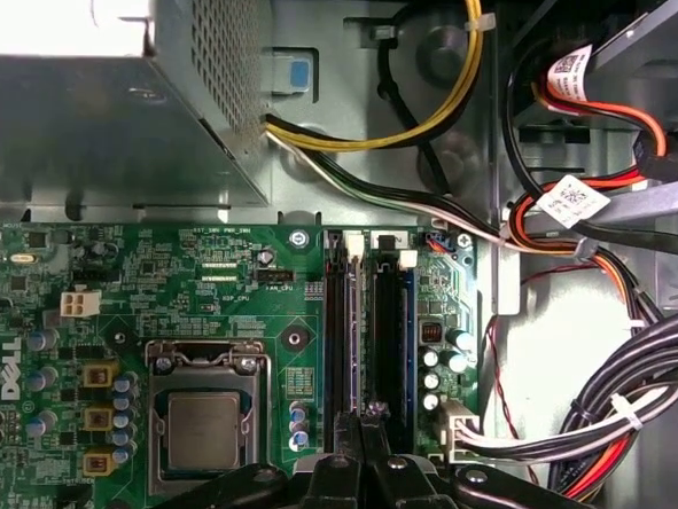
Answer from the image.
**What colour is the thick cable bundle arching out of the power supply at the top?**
It's mostly yellow, with some black alongside.

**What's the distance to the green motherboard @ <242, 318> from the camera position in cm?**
19.7 centimetres.

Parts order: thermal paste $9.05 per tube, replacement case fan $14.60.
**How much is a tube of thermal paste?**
$9.05 per tube

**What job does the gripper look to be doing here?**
It seems to be working on the memory modules inside an open desktop PC, either fitting or removing one.

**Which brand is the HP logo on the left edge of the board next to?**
It's a DELL logo, not HP.

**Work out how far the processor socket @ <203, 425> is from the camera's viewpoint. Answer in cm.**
18.9 centimetres.

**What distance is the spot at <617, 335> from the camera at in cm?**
22.2 centimetres.

